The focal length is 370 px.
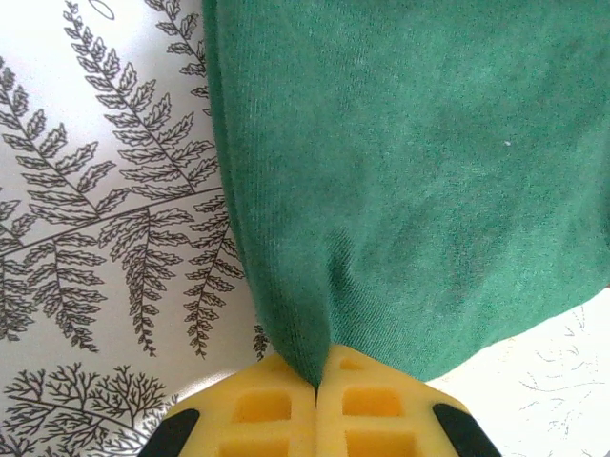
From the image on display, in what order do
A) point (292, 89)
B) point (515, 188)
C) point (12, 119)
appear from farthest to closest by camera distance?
point (515, 188) → point (292, 89) → point (12, 119)

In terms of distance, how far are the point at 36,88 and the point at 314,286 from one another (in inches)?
2.83

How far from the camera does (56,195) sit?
7.6 cm

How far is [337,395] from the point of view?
0.07 m

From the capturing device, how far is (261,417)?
0.239 feet

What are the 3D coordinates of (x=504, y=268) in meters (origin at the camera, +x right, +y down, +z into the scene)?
(0.080, 0.016, 0.151)

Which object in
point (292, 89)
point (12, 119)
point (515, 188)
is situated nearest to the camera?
point (12, 119)

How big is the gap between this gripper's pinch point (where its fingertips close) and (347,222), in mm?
40

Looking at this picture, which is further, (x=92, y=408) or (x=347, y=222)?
(x=347, y=222)

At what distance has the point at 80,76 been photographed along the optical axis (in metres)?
0.07

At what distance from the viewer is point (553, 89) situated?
15.6cm

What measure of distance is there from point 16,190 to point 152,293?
3.5cm

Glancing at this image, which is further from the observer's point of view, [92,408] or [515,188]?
[515,188]

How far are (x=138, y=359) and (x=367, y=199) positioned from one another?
75mm

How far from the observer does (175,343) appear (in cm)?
9.3

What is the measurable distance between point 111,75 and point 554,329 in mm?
234

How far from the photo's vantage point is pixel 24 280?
0.07 meters

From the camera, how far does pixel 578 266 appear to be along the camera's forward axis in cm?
18.5

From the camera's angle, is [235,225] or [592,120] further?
[592,120]

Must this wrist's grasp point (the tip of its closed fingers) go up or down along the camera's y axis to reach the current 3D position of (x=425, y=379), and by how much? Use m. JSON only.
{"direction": "down", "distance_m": 0.022}

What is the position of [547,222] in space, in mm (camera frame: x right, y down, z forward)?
(108, -3, 165)

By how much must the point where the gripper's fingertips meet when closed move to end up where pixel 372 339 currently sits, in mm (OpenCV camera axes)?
(18, 0, 23)

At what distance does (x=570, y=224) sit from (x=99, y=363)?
0.20m

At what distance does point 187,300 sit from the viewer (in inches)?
3.67

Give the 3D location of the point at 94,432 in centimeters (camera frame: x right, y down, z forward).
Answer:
(-4.9, 4.7, 8.5)

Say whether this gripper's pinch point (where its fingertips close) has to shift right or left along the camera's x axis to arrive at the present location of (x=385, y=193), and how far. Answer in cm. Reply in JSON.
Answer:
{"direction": "right", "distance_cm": 2.3}

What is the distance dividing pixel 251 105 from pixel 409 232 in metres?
0.07
